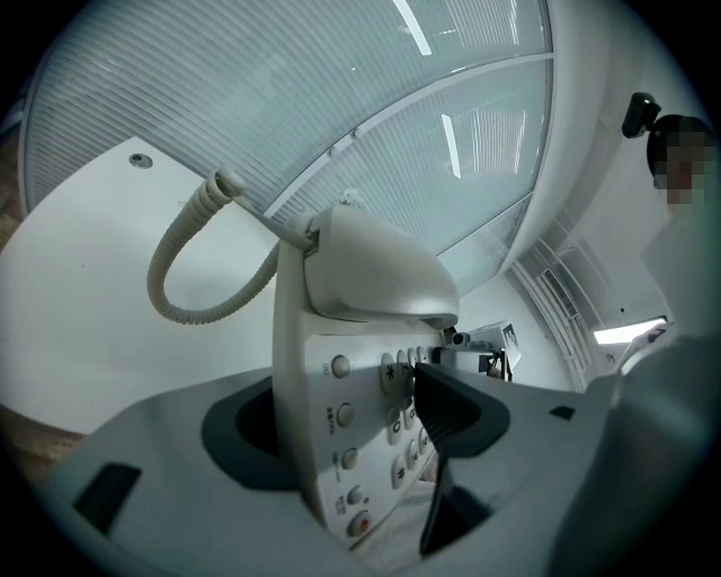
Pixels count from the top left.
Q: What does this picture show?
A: A fisheye view shows a gripper around a pale desk telephone with a coiled cord, near a white tabletop and ribbed glass panels, with a person at the right edge.
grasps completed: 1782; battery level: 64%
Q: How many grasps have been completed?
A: 1782 grasps have been completed.
Q: Tell me the distance between the star key located at (x=390, y=370) and point (x=385, y=398).
A: 1.4 cm.
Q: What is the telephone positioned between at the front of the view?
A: The telephone is between the two jaws of the gripper.
Q: Guess how far point (x=336, y=180) is from the lens.
A: 57.2 cm.
Q: Do you think the star key located at (x=390, y=370) or point (x=503, y=263) is closer to the camera?
A: The star key located at (x=390, y=370).
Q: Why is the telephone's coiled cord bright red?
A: The coiled cord isn't red; it is an off-white or beige colour.
